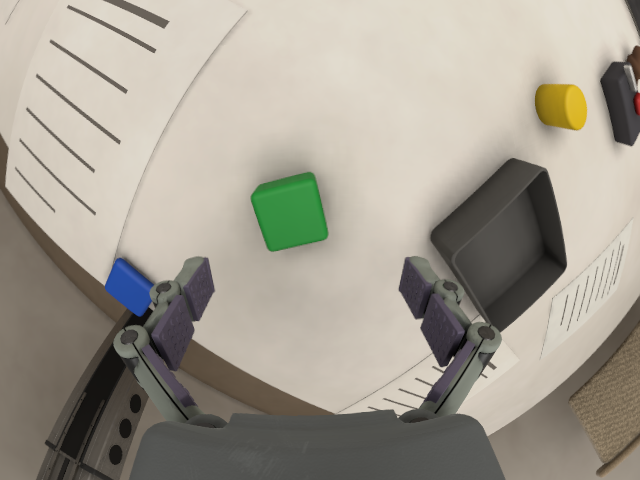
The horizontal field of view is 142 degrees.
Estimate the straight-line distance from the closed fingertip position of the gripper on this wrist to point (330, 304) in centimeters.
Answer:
14.0

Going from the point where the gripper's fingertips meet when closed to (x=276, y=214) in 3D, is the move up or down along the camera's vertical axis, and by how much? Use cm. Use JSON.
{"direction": "up", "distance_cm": 3.7}

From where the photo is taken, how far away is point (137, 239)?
0.732 feet

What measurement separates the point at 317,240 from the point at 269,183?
58 millimetres

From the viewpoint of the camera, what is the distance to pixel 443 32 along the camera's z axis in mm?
155

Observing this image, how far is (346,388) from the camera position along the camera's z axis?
0.344 m

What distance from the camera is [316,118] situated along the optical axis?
0.189 meters

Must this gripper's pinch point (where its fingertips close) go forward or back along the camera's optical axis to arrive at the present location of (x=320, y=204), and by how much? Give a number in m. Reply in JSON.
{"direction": "forward", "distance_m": 0.047}

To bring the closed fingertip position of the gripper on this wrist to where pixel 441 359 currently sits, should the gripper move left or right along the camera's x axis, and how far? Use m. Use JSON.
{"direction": "right", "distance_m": 0.058}

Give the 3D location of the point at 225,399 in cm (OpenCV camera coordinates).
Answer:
(-67.4, 113.8, 151.6)

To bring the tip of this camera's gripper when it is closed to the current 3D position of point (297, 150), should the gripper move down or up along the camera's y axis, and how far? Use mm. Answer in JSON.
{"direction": "up", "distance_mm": 91}

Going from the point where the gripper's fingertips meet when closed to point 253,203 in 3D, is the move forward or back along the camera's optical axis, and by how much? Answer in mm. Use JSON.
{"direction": "forward", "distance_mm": 43}

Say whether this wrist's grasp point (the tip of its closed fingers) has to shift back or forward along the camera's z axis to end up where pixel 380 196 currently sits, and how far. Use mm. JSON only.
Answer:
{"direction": "forward", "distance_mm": 81}

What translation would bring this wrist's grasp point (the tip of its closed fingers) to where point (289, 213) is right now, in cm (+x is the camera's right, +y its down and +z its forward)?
(-1.5, -3.8, 4.7)

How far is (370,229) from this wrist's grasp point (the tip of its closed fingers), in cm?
11.2

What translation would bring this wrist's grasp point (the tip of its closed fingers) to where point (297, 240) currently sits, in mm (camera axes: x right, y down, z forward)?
(-10, -18, 56)

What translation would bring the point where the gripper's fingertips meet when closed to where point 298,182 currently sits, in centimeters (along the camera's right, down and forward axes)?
(-0.8, -5.9, 4.0)

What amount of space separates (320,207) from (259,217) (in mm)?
45

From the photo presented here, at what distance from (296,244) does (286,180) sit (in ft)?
0.162

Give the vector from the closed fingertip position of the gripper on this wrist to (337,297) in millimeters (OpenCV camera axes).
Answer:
(25, 41, 126)
